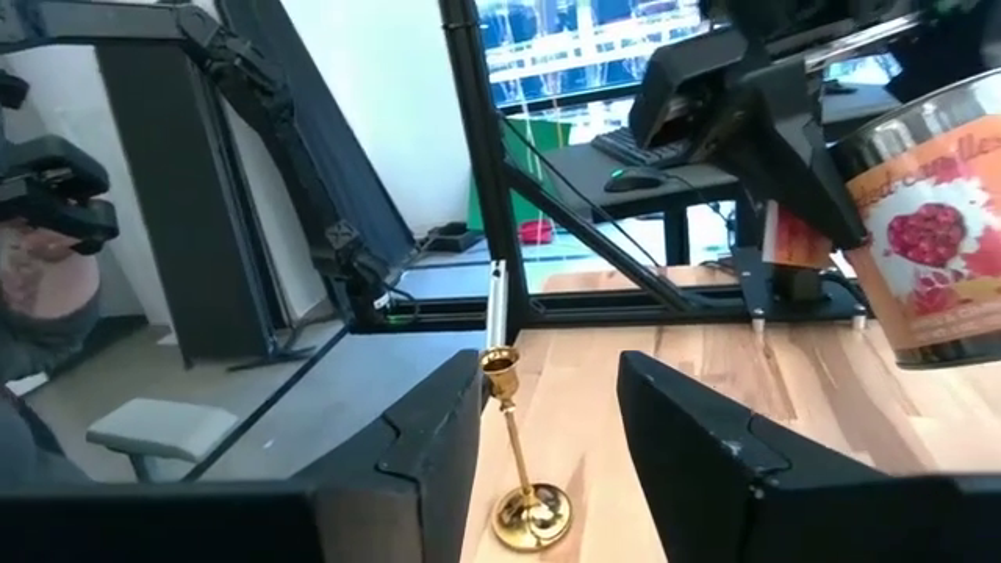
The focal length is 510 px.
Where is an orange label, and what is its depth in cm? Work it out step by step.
Location: (926, 196)
Edge pixels: (923, 143), (923, 344)
Size in pixels = 344 − 143 = 201 px
True size ≈ 7.1 cm
Depth = focal length × true size ÷ size in pixels = 510 × 7.1 ÷ 201 = 18.0 cm
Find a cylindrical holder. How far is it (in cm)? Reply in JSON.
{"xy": [534, 510], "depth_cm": 41.6}
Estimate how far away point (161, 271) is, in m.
2.42
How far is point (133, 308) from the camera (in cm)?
314.0
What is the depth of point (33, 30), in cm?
43.8
